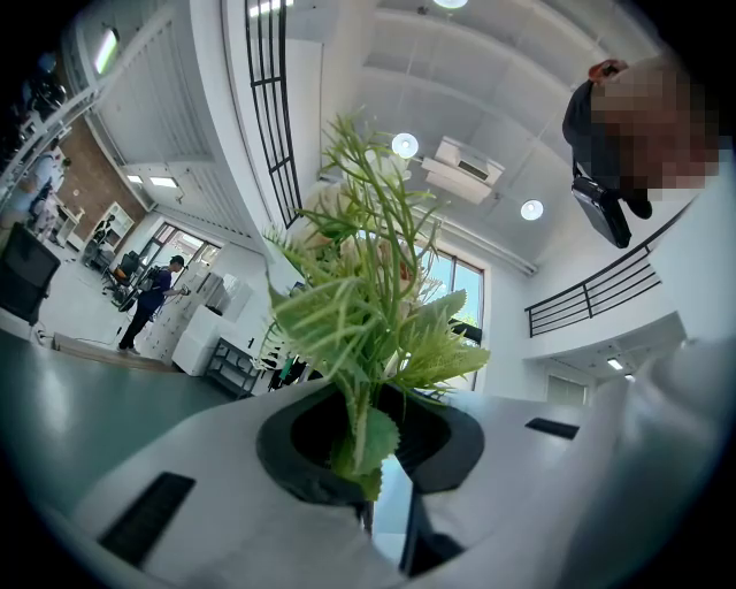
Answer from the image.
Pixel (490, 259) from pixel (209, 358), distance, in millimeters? 6720 mm
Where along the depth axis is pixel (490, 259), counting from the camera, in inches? 171.6 in
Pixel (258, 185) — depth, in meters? 1.928 m
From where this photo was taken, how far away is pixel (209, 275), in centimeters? 254.5 cm
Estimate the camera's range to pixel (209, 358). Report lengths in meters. 2.170 m
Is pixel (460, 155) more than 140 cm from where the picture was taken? yes
